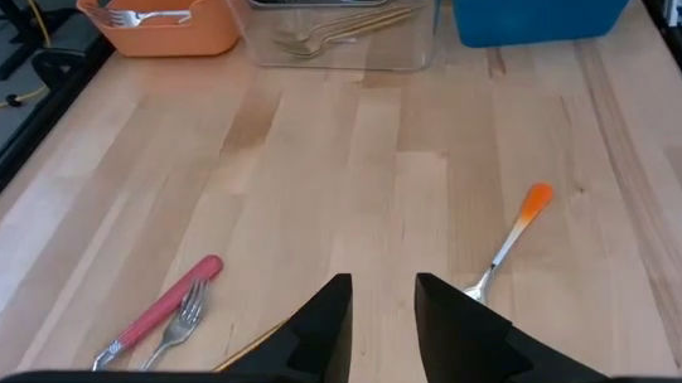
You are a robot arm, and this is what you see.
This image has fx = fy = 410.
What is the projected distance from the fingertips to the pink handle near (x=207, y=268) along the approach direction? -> 21.0 cm
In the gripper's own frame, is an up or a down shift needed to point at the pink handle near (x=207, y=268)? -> Down
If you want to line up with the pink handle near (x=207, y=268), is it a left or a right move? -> Left
